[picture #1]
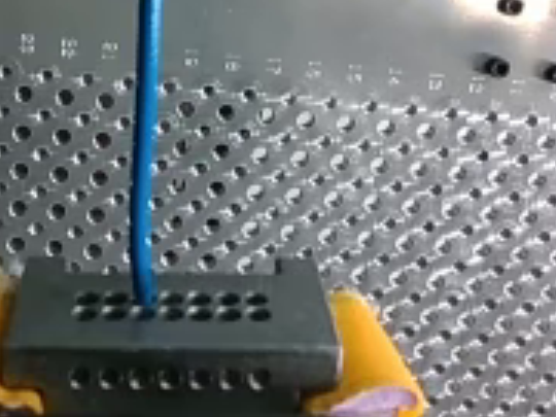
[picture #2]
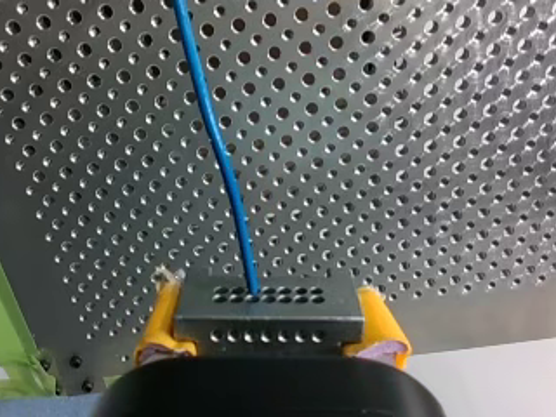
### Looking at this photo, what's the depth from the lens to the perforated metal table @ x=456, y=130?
0.371 m

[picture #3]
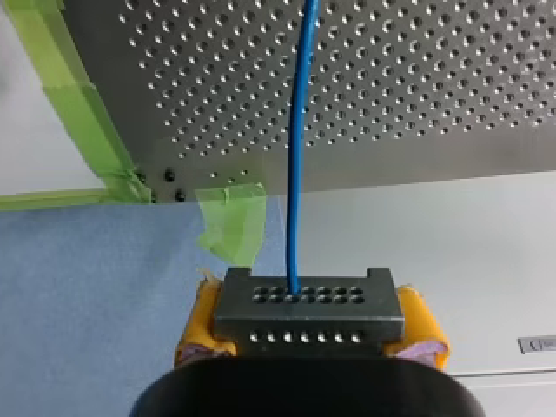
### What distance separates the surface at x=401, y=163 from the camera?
0.497 m

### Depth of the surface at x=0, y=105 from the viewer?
0.459 m

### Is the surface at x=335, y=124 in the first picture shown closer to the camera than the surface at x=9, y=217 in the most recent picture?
yes

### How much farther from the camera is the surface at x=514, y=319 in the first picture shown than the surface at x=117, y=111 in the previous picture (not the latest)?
0.160 m

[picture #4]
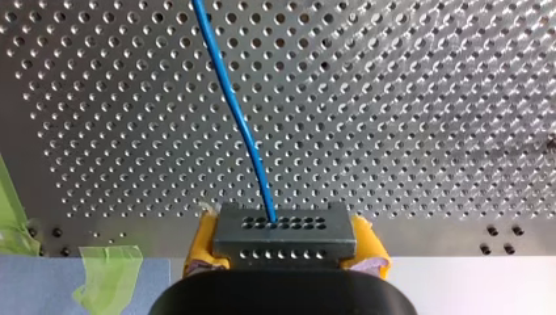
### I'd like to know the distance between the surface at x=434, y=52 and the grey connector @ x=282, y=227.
0.289 m

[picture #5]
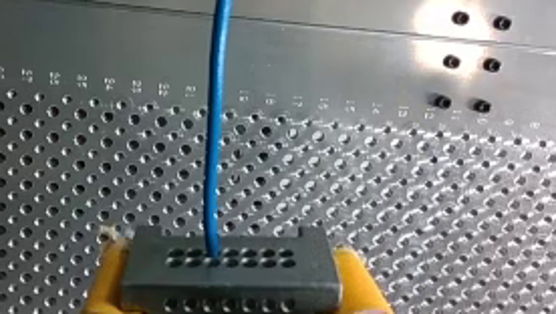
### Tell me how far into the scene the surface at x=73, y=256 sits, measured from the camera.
0.474 m

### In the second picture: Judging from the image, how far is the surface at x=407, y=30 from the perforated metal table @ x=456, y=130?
0.079 m

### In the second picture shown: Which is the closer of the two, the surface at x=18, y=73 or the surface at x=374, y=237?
the surface at x=18, y=73

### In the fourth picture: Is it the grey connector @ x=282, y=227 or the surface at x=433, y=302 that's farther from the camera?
the surface at x=433, y=302

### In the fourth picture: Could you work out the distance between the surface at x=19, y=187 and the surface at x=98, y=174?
0.089 m

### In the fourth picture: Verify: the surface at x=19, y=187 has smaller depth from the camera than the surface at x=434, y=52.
no

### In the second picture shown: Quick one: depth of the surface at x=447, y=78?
0.354 m

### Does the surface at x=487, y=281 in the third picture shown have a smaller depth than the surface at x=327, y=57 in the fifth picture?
no

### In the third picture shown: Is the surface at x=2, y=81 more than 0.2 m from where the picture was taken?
yes

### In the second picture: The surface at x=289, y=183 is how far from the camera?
0.385 m

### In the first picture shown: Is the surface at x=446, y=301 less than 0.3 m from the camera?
no

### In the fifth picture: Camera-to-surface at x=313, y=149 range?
0.467 m

